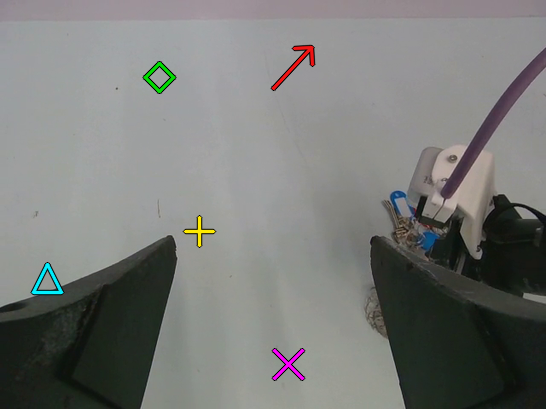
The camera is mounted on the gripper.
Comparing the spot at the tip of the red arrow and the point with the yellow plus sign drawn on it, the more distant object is the spot at the tip of the red arrow.
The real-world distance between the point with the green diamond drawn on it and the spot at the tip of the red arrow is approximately 26.9 centimeters.
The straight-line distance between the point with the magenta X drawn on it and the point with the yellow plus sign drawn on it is 17.6 centimeters.
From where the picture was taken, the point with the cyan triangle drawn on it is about 34.4 centimeters away.
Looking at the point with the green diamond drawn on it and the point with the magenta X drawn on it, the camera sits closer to the point with the magenta X drawn on it.
